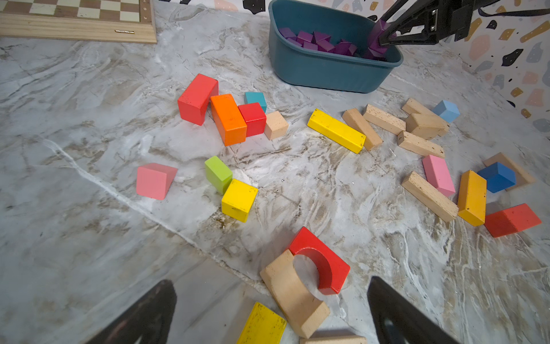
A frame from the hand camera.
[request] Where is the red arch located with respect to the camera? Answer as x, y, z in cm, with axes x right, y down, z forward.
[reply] (3.3, 6.0, 18.5)
